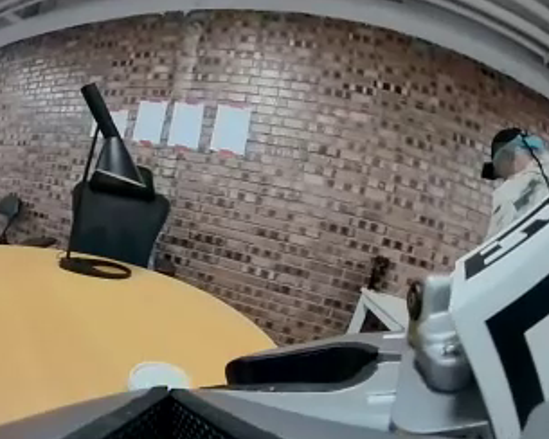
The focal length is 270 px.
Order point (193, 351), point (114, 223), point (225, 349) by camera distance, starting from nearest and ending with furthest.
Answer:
1. point (193, 351)
2. point (225, 349)
3. point (114, 223)

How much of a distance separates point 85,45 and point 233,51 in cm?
130.3

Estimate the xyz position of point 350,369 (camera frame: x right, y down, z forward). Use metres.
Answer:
(0.048, 0.082, 0.148)

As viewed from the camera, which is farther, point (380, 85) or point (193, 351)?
point (380, 85)

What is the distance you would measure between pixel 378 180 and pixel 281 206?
23.84 inches

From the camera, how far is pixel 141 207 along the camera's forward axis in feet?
4.23

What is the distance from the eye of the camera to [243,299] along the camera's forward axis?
5.533ft

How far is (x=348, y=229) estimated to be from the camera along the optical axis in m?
1.72

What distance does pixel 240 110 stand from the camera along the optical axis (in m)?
1.73

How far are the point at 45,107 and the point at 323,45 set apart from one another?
224.5 cm

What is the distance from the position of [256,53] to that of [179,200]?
1.12 meters

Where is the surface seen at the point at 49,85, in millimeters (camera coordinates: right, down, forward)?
(-1836, -1307, 1763)

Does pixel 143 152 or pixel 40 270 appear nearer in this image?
pixel 40 270

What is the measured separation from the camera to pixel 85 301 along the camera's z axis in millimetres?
443

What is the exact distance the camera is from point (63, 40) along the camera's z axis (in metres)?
1.78

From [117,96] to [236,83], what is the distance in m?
0.89

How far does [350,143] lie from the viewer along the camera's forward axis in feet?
5.70

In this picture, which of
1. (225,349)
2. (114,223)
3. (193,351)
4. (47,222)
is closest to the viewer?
(193,351)

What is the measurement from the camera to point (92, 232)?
115.8 cm

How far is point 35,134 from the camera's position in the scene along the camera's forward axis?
1749 mm

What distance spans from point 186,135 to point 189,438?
1851mm

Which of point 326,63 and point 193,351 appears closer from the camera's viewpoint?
point 193,351

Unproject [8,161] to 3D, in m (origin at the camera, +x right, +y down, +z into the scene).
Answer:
(-2.398, -0.681, 1.739)
